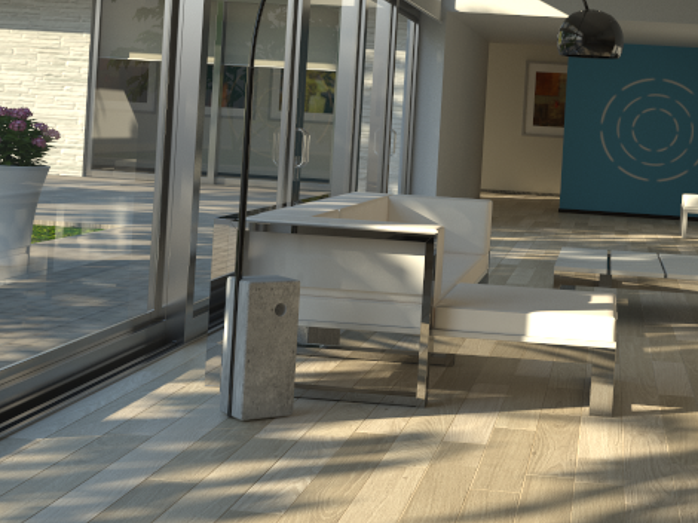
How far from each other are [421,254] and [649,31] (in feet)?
32.8

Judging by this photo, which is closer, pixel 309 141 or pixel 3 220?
pixel 3 220

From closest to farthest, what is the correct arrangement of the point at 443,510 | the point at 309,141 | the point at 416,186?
the point at 443,510 → the point at 309,141 → the point at 416,186

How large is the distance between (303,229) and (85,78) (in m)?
0.99

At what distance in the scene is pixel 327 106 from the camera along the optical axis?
8705 millimetres

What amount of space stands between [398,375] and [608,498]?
182 cm

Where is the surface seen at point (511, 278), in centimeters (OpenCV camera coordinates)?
(113, 12, 916)

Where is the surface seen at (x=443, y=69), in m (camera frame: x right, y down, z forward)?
(0.95, -1.96, 13.33)

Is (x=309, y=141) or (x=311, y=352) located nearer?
(x=311, y=352)

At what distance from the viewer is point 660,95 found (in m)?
16.2

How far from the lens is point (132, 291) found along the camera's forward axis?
5.73 meters

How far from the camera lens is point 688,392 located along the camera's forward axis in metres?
5.39

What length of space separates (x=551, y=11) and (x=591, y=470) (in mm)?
9563

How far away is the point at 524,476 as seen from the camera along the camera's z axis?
4.04 metres

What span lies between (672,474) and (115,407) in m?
1.93

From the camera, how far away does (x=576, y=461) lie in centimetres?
423

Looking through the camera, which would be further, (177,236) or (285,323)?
(177,236)

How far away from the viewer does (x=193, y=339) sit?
6.13 meters

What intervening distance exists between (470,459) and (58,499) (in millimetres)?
1260

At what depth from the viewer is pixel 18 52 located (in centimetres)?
446

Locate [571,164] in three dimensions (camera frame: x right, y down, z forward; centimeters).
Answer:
(281, -123, 1655)

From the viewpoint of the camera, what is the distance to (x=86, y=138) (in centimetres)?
509

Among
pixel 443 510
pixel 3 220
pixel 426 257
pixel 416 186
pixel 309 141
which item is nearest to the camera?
pixel 443 510
